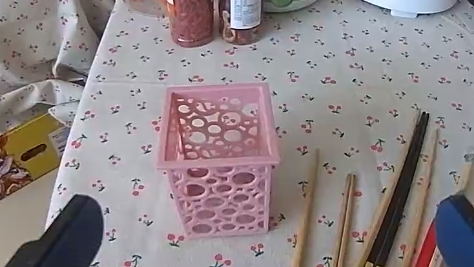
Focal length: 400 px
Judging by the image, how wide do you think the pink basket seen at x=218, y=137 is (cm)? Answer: 7.6 cm
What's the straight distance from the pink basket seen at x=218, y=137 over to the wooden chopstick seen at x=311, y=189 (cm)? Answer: 9.4 cm
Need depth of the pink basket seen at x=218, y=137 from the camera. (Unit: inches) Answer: 12.7 in
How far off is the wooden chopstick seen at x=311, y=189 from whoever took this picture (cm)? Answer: 33.9 cm
